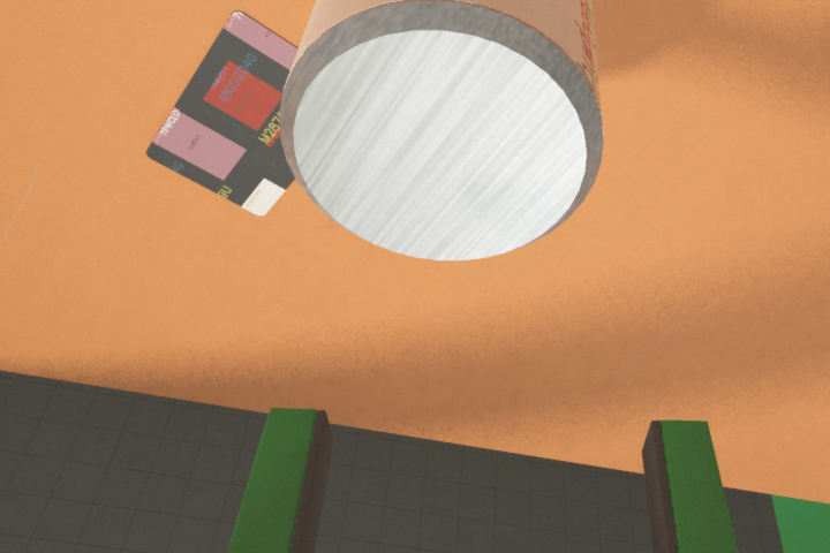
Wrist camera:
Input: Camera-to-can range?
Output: approx. 17.0 cm
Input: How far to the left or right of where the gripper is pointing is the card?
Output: left 10.4 cm
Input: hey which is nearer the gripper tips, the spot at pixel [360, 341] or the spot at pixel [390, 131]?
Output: the spot at pixel [390, 131]
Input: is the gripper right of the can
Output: yes
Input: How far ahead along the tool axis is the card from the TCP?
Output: approx. 17.7 cm
